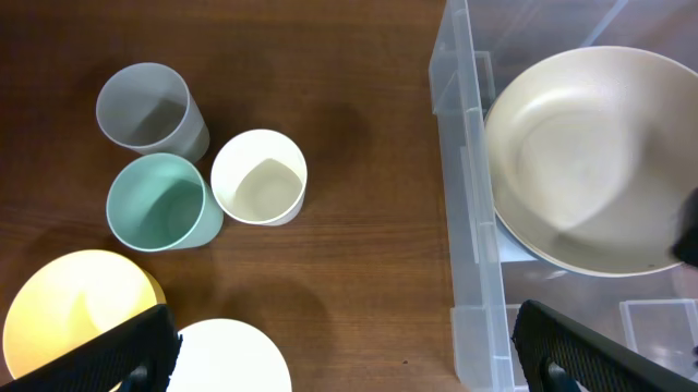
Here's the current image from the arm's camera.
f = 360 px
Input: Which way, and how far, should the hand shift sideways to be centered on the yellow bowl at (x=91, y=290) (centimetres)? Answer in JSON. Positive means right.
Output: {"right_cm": -24.4}
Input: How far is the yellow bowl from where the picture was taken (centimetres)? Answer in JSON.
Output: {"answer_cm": 32.9}
